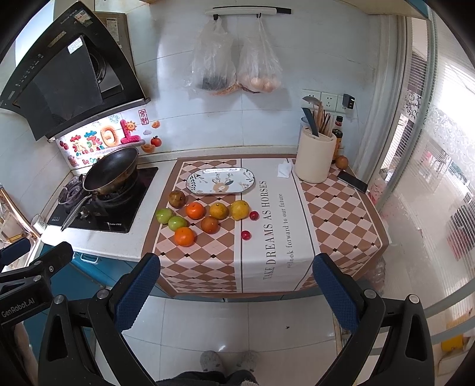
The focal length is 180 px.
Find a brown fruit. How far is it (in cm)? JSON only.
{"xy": [210, 225], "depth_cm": 56.5}
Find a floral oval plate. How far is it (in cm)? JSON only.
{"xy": [216, 180], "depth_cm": 75.4}
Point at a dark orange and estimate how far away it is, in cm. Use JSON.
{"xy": [195, 210], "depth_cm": 60.7}
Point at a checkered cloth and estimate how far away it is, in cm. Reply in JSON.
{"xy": [347, 235], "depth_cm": 54.4}
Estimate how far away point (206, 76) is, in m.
0.521
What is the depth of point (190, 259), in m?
0.523
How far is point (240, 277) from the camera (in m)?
0.580
